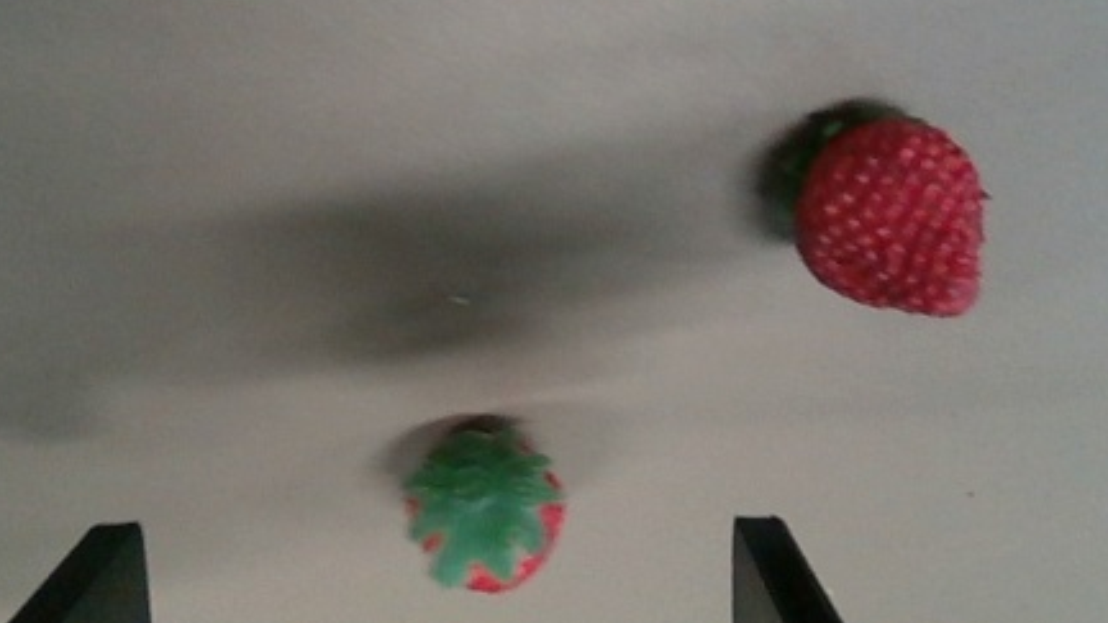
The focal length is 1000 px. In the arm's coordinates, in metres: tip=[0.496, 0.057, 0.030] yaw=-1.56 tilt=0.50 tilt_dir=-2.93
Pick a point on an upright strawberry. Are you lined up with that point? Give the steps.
Upright strawberry: pixel (480, 503)
Where the gripper would land: (428, 376)
Error right in the image ≈ 0.008 m
Error up in the image ≈ -0.015 m
Image right, in the arm's axes = (cos(yaw), sin(yaw)) = (cos(-1.56), sin(-1.56)) = (0.011, -1.000)
Image up, in the arm's axes = (-sin(yaw), cos(yaw)) = (1.000, 0.011)
Move = error right × image right + error up × image up = 0.008 × (0.011, -1.000) + (-0.015) × (1.000, 0.011) = (-0.015, -0.008) m
New position = tip + move = (0.496, 0.057) + (-0.015, -0.008) = (0.481, 0.049) m
Length of the move = √((-0.015)² + (-0.008)²) = 0.017 m
Lined up (within 0.02 m)? 0.017 < 0.02, so yes
